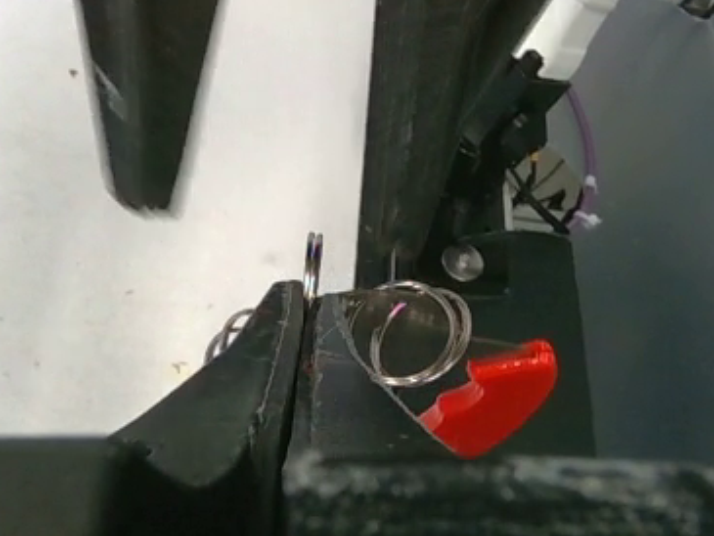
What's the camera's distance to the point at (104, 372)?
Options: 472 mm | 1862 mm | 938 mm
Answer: 472 mm
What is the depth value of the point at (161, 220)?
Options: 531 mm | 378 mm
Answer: 531 mm
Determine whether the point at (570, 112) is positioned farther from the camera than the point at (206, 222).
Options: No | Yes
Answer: Yes
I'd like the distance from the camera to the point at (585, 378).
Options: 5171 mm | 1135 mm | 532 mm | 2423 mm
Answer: 532 mm
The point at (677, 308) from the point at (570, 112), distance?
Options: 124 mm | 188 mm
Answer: 188 mm
